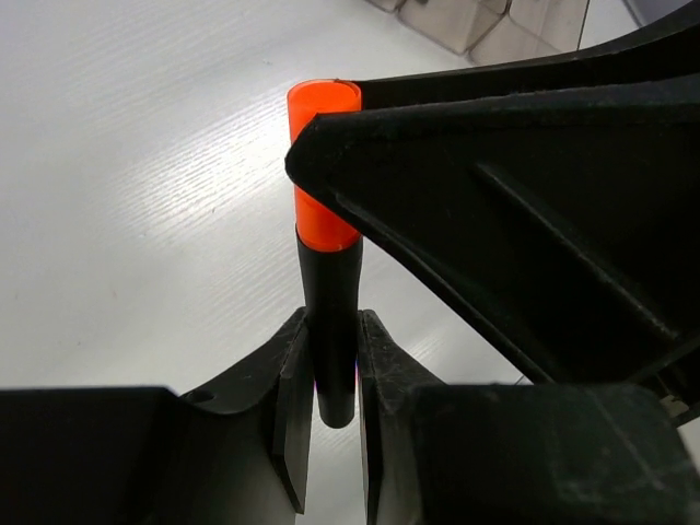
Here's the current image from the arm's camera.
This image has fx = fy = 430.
Point (571,236) is at a depth of 82 mm.
Point (206,34) is at a depth of 333 mm.
Point (664,372) is at a depth of 96 mm.
Point (623,243) is at a depth of 81 mm.
Point (28,24) is at a depth of 293 mm.
Point (278,305) is at a depth of 325 mm.
The range from the camera to point (397,189) is 86 mm.
The 3D distance between point (664,372) and point (623,243) comes to 37 mm.
